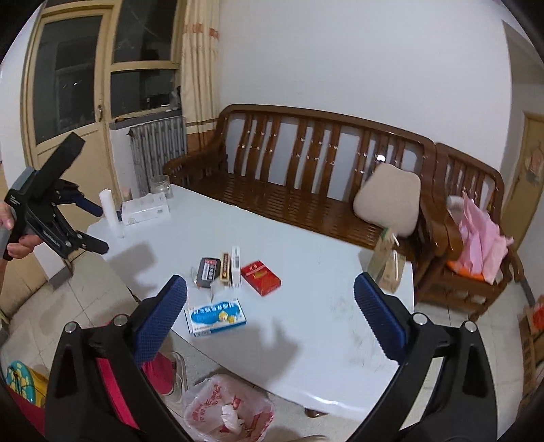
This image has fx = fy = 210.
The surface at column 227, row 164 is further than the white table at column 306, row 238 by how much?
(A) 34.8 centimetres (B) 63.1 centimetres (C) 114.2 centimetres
(C)

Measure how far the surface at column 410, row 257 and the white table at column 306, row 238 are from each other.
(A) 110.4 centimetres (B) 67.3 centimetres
(B)

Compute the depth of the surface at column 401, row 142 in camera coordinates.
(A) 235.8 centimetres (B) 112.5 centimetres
(B)

